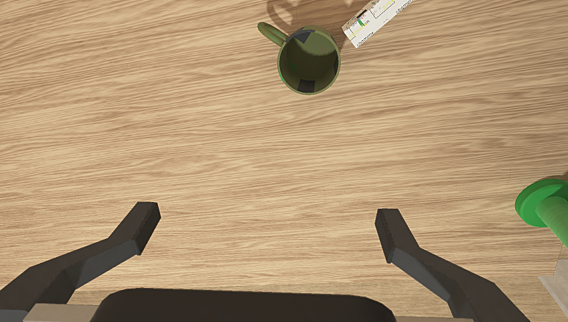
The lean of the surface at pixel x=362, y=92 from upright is 90°.
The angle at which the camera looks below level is 60°.
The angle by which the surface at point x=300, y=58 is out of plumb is 90°.
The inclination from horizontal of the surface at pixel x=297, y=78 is 87°.
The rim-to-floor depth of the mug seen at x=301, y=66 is 3 inches.
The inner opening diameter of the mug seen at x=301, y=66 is 3 inches.
